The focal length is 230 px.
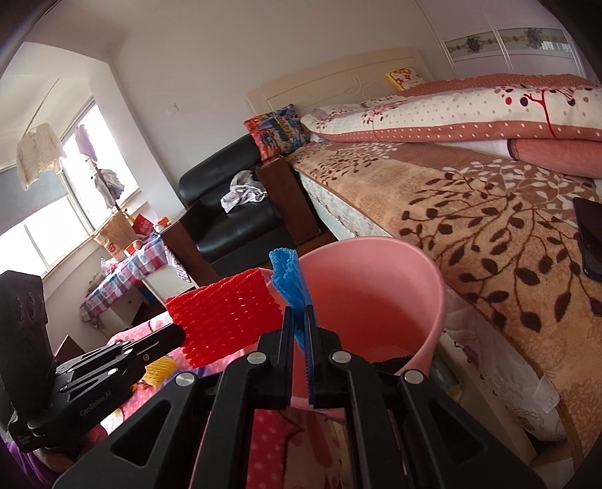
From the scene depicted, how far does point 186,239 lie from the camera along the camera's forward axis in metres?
1.305

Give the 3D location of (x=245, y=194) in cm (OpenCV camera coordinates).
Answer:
(-34.1, -39.0, 142.2)

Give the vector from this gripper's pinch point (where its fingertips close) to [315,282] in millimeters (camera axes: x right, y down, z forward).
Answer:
(23, 2, 202)

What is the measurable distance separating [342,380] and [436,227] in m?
0.283

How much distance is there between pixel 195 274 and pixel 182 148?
1.123m

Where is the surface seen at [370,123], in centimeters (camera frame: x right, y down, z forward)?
(25.1, -46.7, 69.6)

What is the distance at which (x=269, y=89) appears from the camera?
4.864ft

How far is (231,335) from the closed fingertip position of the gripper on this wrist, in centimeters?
7.3

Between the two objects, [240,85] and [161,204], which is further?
[161,204]

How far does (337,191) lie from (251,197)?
2.963 ft

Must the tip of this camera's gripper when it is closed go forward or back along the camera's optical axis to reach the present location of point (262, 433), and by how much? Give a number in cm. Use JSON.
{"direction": "forward", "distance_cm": 4.7}

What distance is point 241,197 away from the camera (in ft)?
4.673

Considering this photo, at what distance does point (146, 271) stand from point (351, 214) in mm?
1446

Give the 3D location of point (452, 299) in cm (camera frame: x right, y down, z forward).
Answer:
(20.9, 6.0, 26.4)

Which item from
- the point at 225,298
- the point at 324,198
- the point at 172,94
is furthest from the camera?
the point at 172,94

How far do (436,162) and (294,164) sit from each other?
3.080 feet

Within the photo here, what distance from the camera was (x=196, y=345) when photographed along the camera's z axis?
0.533ft

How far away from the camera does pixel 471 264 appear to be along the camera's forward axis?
212mm

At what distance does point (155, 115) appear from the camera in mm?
1473

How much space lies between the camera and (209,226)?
1.483 m

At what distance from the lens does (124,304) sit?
1635 millimetres

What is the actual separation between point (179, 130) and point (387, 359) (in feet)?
6.940

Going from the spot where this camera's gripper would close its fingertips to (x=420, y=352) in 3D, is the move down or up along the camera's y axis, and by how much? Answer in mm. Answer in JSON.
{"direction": "down", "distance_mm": 33}

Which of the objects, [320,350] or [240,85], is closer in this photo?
[320,350]

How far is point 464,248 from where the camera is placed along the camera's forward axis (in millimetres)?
228

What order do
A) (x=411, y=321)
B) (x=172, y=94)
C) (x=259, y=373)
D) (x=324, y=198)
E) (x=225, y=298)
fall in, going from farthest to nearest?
(x=172, y=94) > (x=324, y=198) > (x=411, y=321) > (x=225, y=298) > (x=259, y=373)

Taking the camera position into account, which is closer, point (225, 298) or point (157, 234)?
point (225, 298)
